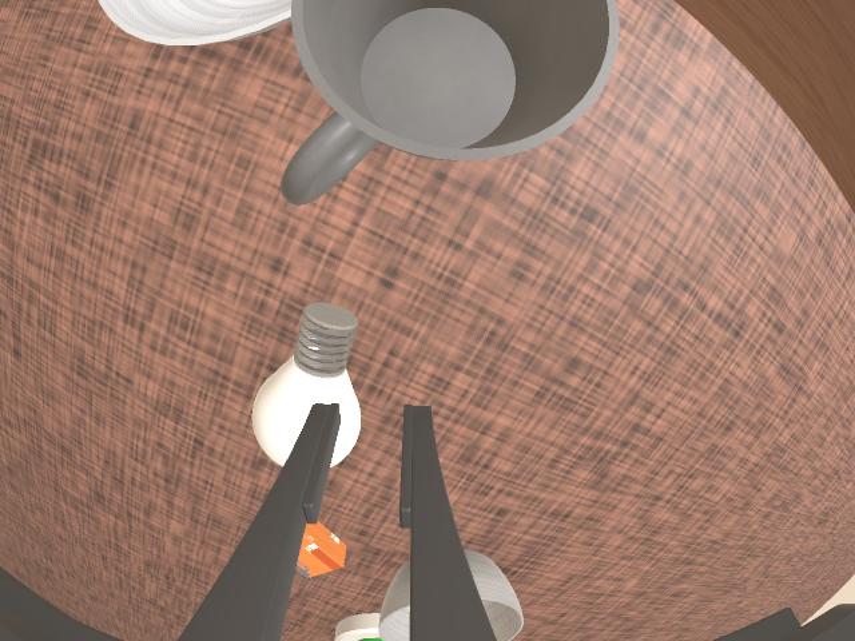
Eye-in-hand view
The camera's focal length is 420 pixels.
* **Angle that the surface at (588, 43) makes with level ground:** 89°
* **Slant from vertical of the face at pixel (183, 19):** 37°
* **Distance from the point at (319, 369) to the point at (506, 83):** 6.1 inches
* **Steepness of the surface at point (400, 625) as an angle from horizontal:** 79°
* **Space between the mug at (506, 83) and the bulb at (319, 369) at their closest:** 2.0 inches
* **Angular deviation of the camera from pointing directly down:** 21°
